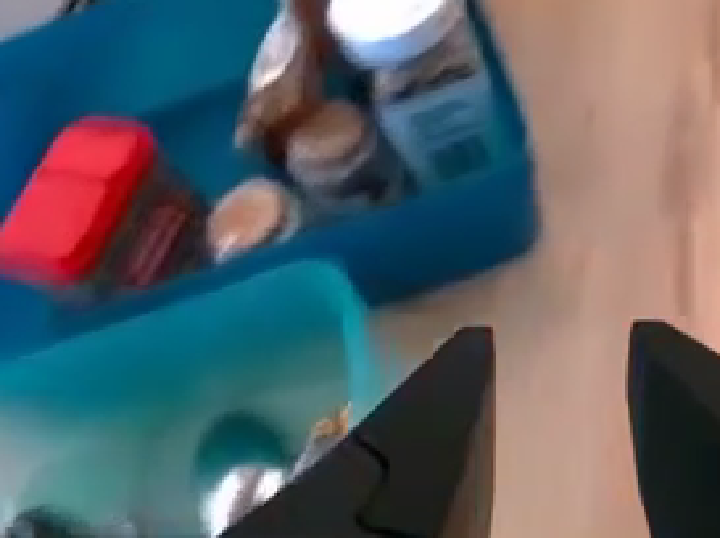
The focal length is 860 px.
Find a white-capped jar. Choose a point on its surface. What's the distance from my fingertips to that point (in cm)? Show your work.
Where the fingertips would meet: pixel (561, 357), depth ≈ 11.0 cm
White-capped jar: pixel (402, 27), depth ≈ 28.6 cm
Ahead = object depth − fingertip depth = 28.6 − 11.0 = 17.6 cm
Right of the fingertips ≈ -3.7 cm
Down from the fingertips ≈ -7.9 cm
Total distance = √(ahead² + right² + down²) = √(17.6² + (-3.7)² + (-7.9)²) = 19.6 cm
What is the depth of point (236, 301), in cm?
30.3
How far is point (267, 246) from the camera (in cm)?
30.3
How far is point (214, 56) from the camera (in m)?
0.449
